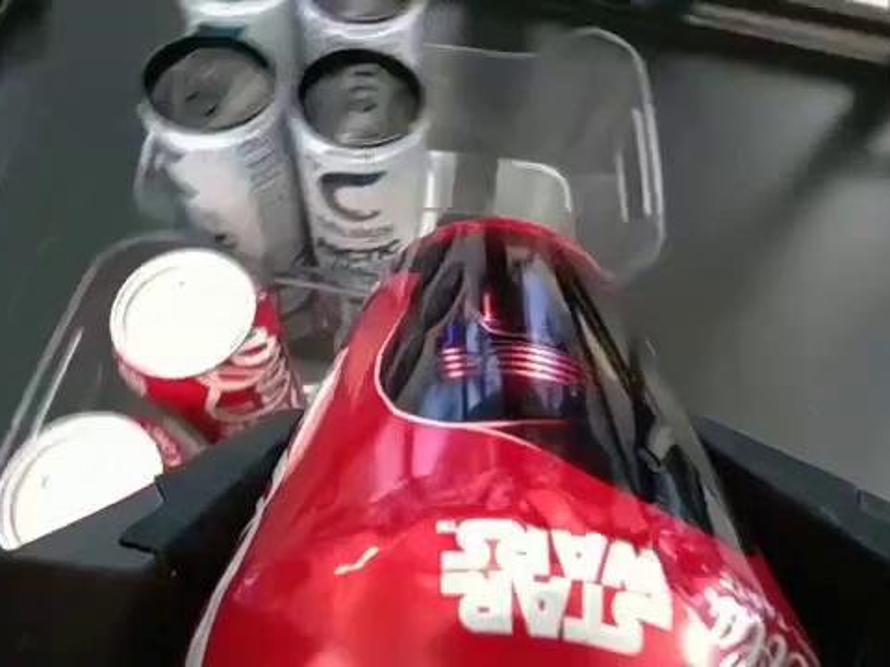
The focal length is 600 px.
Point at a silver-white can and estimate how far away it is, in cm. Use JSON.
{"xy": [358, 119], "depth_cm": 24.4}
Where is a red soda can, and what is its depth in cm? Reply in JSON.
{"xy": [193, 314], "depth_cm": 23.4}
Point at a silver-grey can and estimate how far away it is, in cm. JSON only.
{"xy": [214, 176], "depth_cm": 25.2}
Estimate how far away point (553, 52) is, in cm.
50.0
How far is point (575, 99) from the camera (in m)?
0.467
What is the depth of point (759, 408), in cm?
38.3
